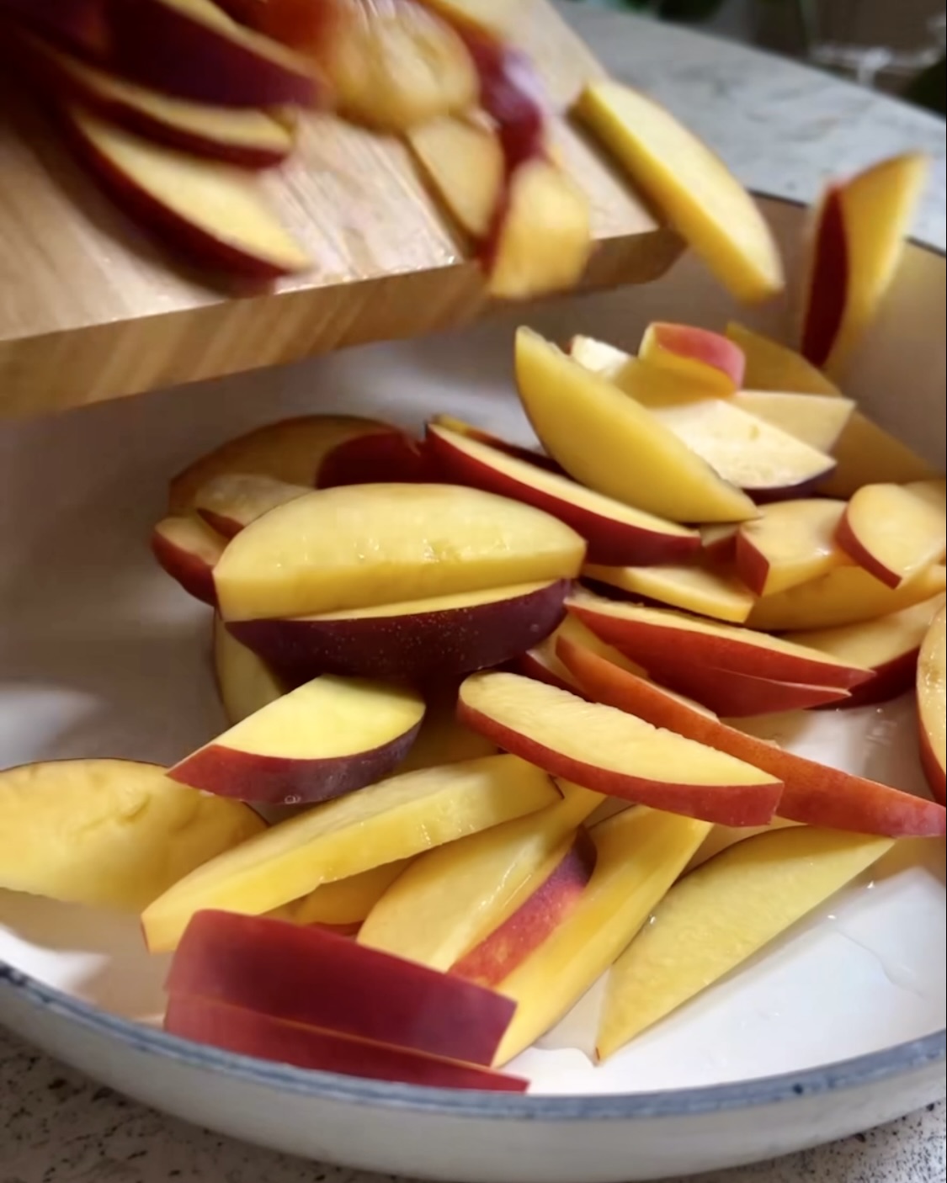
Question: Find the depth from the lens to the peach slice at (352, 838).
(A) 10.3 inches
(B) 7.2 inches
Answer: (A)

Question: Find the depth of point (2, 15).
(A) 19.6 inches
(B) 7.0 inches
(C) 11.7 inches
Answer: (C)

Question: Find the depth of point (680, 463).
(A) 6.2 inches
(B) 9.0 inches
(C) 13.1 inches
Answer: (C)

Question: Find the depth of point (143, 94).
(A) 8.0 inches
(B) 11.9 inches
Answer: (B)

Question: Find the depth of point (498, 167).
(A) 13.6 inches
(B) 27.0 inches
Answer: (A)

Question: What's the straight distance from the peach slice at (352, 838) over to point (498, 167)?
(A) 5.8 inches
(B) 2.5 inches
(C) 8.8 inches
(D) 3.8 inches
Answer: (A)

